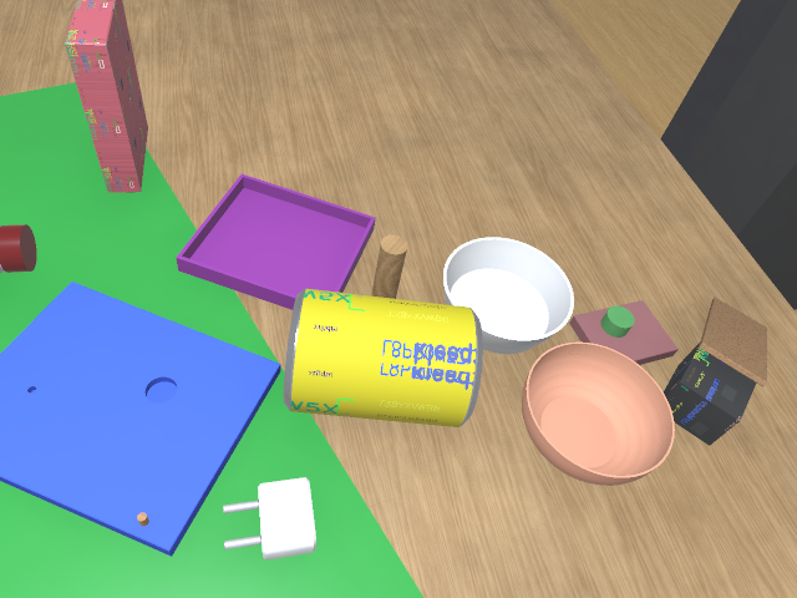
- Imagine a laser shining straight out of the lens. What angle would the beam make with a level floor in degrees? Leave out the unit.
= 50
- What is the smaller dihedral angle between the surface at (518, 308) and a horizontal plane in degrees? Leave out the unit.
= 0
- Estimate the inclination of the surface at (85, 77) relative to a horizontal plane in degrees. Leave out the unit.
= 90
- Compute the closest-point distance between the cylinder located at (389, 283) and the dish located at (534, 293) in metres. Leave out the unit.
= 0.03
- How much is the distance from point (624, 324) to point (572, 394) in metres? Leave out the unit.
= 0.07
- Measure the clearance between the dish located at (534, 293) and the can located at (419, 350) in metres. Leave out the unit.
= 0.01
